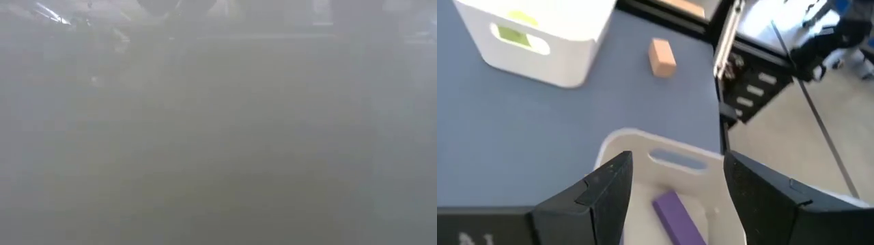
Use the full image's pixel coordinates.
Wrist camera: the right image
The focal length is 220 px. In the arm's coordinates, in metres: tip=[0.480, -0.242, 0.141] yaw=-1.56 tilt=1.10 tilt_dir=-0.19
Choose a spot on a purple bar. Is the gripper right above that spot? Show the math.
Purple bar: at (677, 216)
Where the gripper would land: (616, 232)
Gap right in the image ≈ 0.051 m
Gap up in the image ≈ 0.013 m
Image right, in the arm's axes = (cos(yaw), sin(yaw)) = (cos(-1.56), sin(-1.56)) = (0.011, -1.000)
Image up, in the arm's axes = (-sin(yaw), cos(yaw)) = (1.000, 0.011)
Move = gap right * image right + gap up * image up = 0.051 * (0.011, -1.000) + 0.013 * (1.000, 0.011) = (0.014, -0.051) m
Target = tip + move = (0.480, -0.242) + (0.014, -0.051) = (0.494, -0.293) m
Distance to move = sqrt(0.014^2 + (-0.051)^2) = 0.053 m
Lined up (within 0.02 m)? 0.053 >= 0.02, so no
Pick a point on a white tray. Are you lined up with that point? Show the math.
White tray: at (560, 47)
Where the gripper would land: (616, 232)
Gap right in the image ≈ -0.094 m
Gap up in the image ≈ 0.152 m
Image right, in the arm's axes = (cos(yaw), sin(yaw)) = (cos(-1.56), sin(-1.56)) = (0.011, -1.000)
Image up, in the arm's axes = (-sin(yaw), cos(yaw)) = (1.000, 0.011)
Move = gap right * image right + gap up * image up = -0.094 * (0.011, -1.000) + 0.152 * (1.000, 0.011) = (0.151, 0.096) m
Target = tip + move = (0.480, -0.242) + (0.151, 0.096) = (0.631, -0.146) m
Distance to move = sqrt(0.151^2 + 0.096^2) = 0.179 m
Lined up (within 0.02 m)? 0.179 >= 0.02, so no
